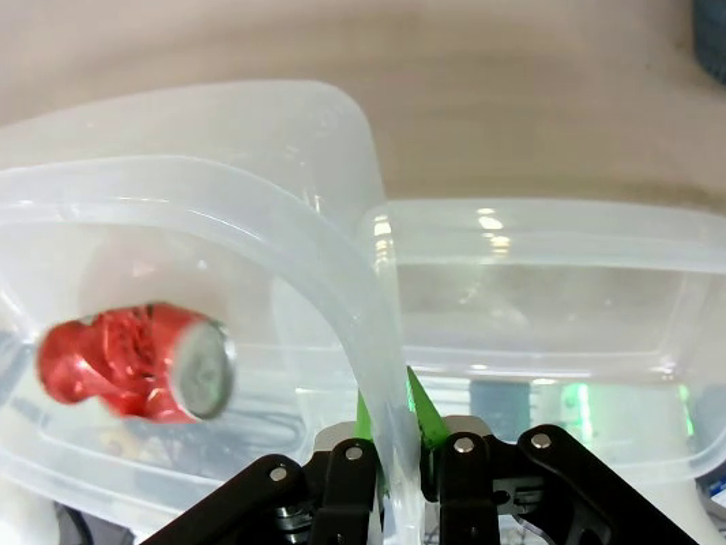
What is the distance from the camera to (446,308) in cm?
37.9

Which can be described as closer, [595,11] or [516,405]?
[595,11]

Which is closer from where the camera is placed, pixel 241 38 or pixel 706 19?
pixel 706 19

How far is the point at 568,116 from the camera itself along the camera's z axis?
0.275 meters

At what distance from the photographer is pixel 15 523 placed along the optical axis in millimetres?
442

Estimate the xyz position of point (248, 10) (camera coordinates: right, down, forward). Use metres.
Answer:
(-0.072, -0.162, 0.272)

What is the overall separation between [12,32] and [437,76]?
1.119 ft

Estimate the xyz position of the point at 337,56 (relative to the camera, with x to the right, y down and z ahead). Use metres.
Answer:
(-0.017, -0.132, 0.282)

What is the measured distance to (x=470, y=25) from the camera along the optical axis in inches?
10.08

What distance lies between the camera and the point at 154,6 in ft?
0.907

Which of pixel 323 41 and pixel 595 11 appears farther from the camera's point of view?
pixel 323 41

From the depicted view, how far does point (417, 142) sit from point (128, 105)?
0.210 metres

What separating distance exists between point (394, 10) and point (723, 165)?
0.239m

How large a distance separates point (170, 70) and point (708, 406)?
48.5 centimetres

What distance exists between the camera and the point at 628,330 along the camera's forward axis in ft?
1.174

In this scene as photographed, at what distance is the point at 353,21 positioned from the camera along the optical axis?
267mm

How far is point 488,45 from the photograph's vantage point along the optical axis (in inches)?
10.27
